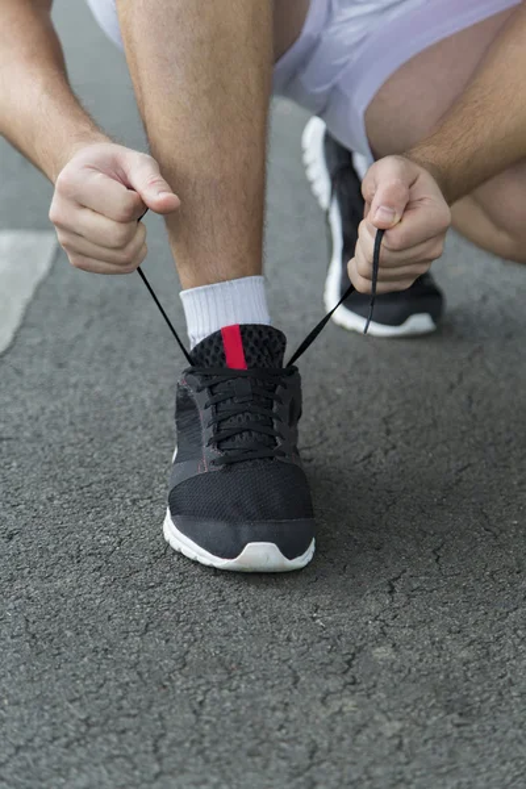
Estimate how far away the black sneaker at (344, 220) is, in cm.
196.4
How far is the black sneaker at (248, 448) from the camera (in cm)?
155.5
